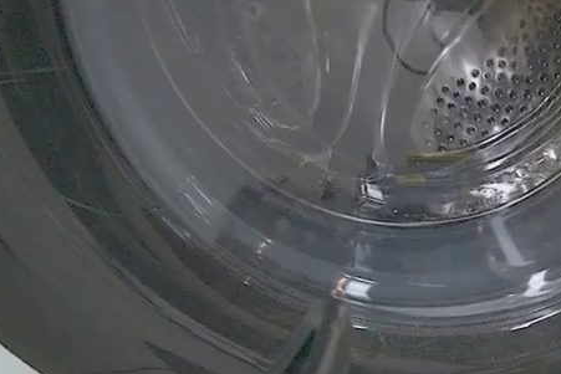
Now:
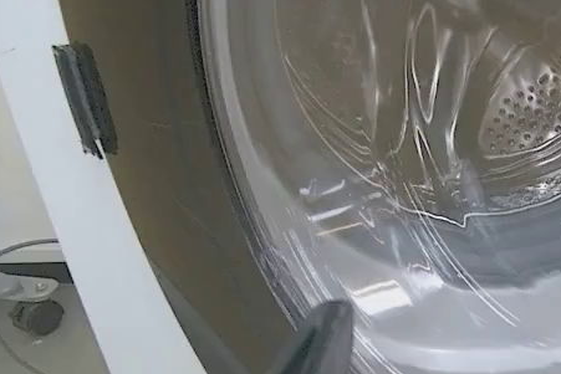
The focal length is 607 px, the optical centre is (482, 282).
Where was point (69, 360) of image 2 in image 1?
out of view
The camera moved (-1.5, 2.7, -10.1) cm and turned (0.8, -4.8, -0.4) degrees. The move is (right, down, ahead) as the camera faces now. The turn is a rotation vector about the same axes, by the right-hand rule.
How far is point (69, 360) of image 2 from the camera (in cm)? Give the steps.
Match in image 1: out of view, so can't triangulate
Depth ≈ 86.9 cm
